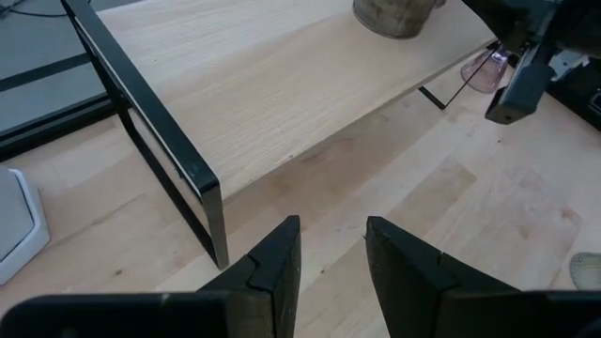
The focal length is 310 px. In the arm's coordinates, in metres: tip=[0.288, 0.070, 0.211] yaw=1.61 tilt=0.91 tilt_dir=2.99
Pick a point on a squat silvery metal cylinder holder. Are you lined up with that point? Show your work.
Squat silvery metal cylinder holder: pixel (395, 18)
Going straight down, the gripper lands at: (261, 305)
Offset right in the image ≈ 0.095 m
Offset up in the image ≈ 0.242 m
Image right, in the arm's axes = (cos(yaw), sin(yaw)) = (cos(1.61), sin(1.61)) = (-0.039, 0.999)
Image up, in the arm's axes = (-sin(yaw), cos(yaw)) = (-0.999, -0.039)
Move = offset right × image right + offset up × image up = 0.095 × (-0.039, 0.999) + 0.242 × (-0.999, -0.039) = (-0.245, 0.085) m
Goal = tip + move = (0.288, 0.070) + (-0.245, 0.085) = (0.043, 0.155) m
Length of the move = √((-0.245)² + 0.085²) = 0.259 m
Lined up (within 0.02 m)? 0.259 ≥ 0.02, so no
